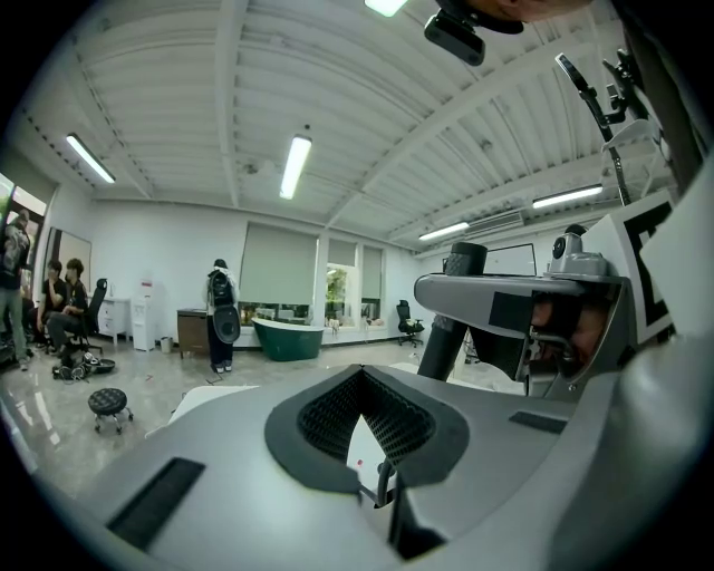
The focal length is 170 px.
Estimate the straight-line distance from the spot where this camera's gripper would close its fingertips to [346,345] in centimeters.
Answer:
400.8

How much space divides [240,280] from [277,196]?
1.750m

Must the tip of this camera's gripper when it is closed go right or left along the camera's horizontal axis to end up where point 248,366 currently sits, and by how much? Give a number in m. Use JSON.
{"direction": "left", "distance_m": 1.665}

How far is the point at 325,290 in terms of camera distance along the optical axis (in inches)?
148.24

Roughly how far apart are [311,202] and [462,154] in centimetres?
261.9

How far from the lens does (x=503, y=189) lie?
1.965m

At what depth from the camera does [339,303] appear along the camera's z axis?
13.144 ft

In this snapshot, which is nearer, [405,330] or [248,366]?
[248,366]

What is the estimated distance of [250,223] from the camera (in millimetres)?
3014

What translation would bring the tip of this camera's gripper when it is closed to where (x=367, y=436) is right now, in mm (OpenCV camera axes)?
(27, 571, 436)

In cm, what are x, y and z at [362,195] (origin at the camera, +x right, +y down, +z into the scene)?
(4.8, -140.8, 251.6)

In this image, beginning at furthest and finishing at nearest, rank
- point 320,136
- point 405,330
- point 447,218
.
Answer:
point 405,330, point 447,218, point 320,136

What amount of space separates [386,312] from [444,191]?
3257 millimetres

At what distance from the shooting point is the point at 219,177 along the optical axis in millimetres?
1978

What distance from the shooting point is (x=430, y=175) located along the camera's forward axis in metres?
2.141

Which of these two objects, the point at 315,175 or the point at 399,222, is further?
the point at 399,222

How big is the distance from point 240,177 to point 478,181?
3718 mm

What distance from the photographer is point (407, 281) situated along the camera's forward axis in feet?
16.631

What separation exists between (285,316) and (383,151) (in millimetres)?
3413

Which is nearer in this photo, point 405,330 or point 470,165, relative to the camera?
point 470,165

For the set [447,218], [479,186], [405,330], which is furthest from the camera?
[405,330]

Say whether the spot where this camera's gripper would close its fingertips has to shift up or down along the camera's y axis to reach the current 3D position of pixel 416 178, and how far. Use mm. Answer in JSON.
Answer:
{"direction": "up", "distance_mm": 1645}

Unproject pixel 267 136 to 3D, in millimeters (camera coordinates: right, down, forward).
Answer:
(-1073, -1722, 1449)

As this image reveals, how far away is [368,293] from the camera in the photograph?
14.532ft

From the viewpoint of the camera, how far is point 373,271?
4.534m

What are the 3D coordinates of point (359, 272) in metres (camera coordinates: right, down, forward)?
(0.019, -0.275, 4.244)

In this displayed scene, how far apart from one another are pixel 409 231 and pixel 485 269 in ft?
7.477
